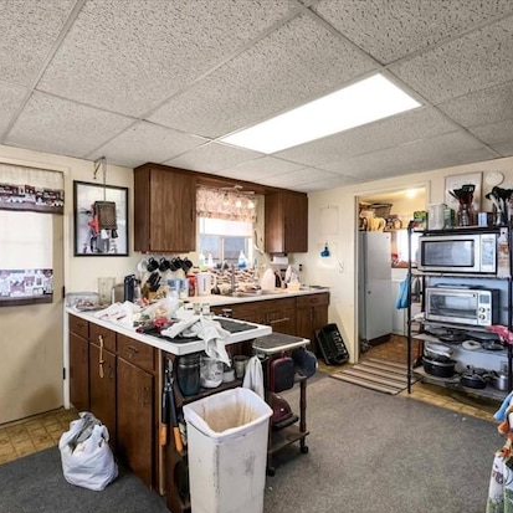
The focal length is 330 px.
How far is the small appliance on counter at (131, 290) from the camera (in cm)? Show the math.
Edges: (133, 274), (129, 301)
Real span ≈ 25.6 cm
Span in pixels = √((133 - 129)² + (301 - 274)²) = 27 px
Depth = focal length · real span / span in pixels = 330 · 25.6 / 27 = 312.9 cm
